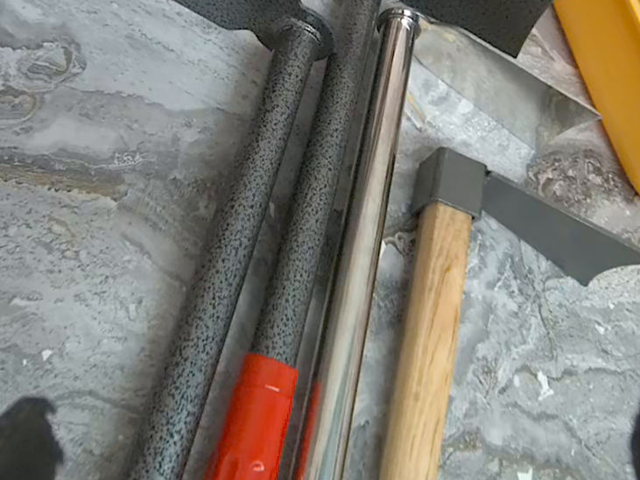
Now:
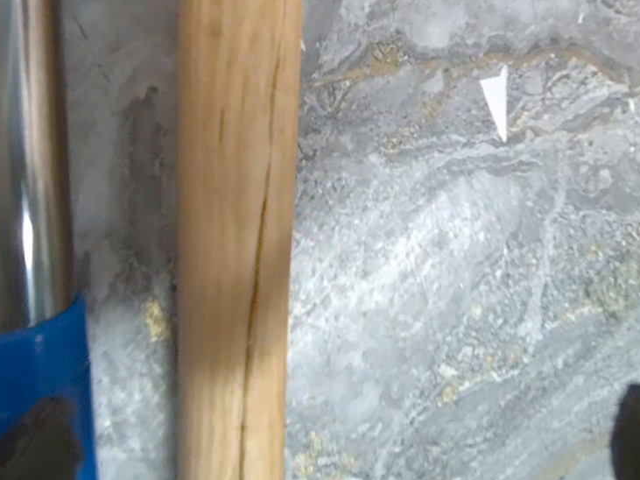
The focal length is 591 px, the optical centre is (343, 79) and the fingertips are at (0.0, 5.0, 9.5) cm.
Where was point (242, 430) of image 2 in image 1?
out of view
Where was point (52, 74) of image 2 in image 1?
[353, 399]
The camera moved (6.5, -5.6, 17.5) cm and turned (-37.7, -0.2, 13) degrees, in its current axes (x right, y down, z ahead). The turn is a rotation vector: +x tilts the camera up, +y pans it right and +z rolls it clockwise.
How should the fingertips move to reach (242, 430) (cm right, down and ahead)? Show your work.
Same point in image 1: out of view, so can't triangulate
Estimated depth ≈ 12.2 cm
Right of the camera ≈ -2.1 cm
Down from the camera ≈ 6.8 cm
Offset = (right, down, depth) - fingertips = (-2.1, 6.8, 12.2) - (0.0, 5.0, 9.5) = (-2.1, 1.8, 2.7) cm
If I closed now, would that point be between the fingertips? no
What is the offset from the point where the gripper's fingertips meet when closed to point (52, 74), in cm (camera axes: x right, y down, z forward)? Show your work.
Same point in image 1: (353, 399)
Lens distortion: small
Without the rotation = (353, 399) rotated by (37.7, 0.2, -13) degrees = (376, -24)
Parallax in x = 376 - 52 = 324 px
Pixels from centre = 376 - 343 = 33 px
Depth = (focal length * move right - pixels from centre * move ahead) / parallax = (591 * 6.5 - 33 * 17.5) / 324 = (3841.5 - 577.5) / 324 = 3264 / 324 = 10.1 cm
Right of the camera = (x - centre x) * depth / focal length = (52 - 343) * 10.1 / 591 = -5.0 cm
Down from the camera = (y - centre y) * depth / focal length = (74 - 79) * 10.1 / 591 = -0.1 cm
Offset = (right, down, depth) - fingertips = (-5.0, -0.1, 10.1) - (0.0, 5.0, 9.5) = (-5.0, -5.1, 0.6) cm
If I closed now, would that point be between the fingertips? no
